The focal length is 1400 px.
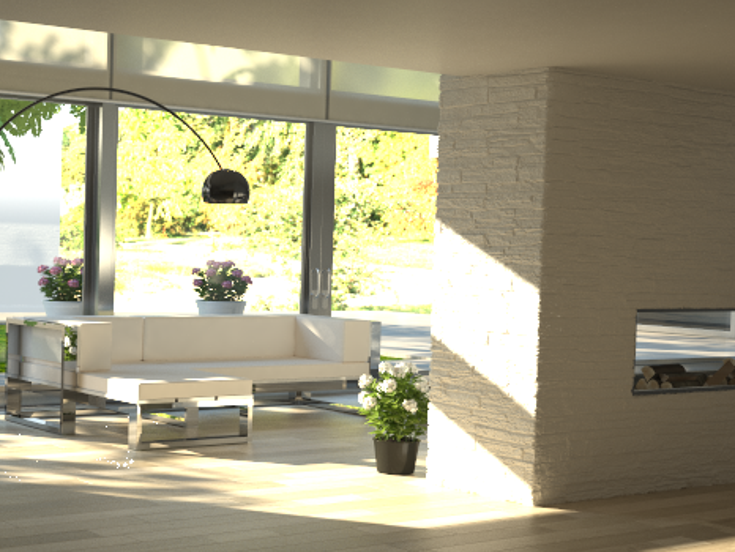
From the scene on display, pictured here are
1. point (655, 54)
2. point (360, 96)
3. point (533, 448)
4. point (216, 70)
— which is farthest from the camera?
point (360, 96)

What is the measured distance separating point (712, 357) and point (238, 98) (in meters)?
6.27

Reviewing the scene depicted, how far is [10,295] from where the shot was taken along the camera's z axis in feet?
30.0

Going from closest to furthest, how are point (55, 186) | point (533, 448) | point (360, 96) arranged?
point (533, 448)
point (55, 186)
point (360, 96)

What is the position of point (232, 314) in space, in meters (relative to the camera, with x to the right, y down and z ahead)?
(-0.93, 0.27, 9.59)

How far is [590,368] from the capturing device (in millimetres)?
6545

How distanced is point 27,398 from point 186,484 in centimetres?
306

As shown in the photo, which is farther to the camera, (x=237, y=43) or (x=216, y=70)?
(x=216, y=70)

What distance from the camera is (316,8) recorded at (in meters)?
4.85

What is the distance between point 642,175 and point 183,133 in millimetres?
4112

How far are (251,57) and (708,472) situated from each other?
4.70 meters

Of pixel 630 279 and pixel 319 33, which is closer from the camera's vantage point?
pixel 319 33

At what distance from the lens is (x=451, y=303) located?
22.1ft

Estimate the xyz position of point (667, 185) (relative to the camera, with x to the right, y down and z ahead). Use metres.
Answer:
(1.42, -0.43, 6.85)

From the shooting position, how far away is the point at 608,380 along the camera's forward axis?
6.62 m

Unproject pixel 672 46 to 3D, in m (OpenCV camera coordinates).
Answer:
(1.18, -0.90, 5.65)

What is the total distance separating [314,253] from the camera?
34.9 ft

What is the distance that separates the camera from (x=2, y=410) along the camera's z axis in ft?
29.4

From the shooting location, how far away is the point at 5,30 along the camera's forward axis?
8.89m

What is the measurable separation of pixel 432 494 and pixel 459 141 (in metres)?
1.66

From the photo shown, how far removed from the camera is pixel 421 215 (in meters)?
11.4

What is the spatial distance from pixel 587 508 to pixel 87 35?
4.87m
